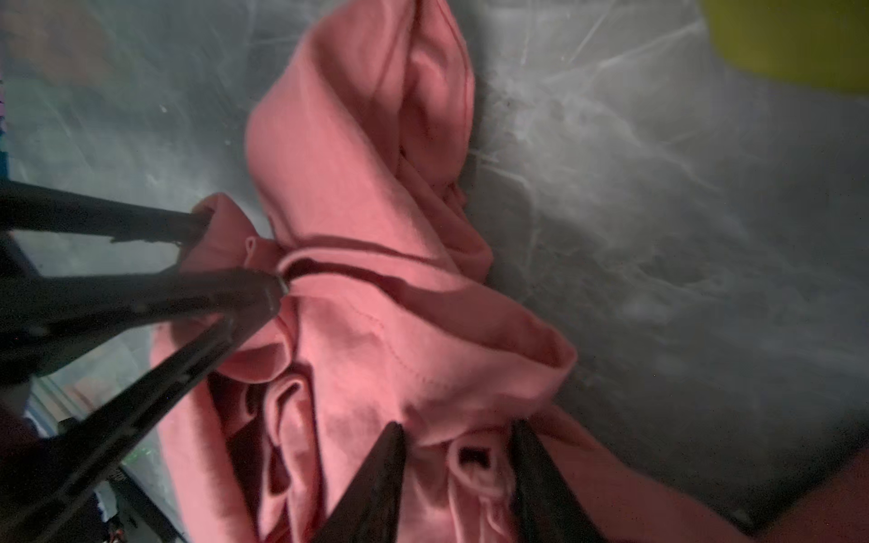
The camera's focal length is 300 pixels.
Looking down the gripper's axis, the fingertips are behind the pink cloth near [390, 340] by 1.2 cm.
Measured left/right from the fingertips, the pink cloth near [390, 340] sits 1.8 cm to the left.
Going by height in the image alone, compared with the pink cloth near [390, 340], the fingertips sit lower.
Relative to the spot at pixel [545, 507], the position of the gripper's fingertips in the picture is higher.
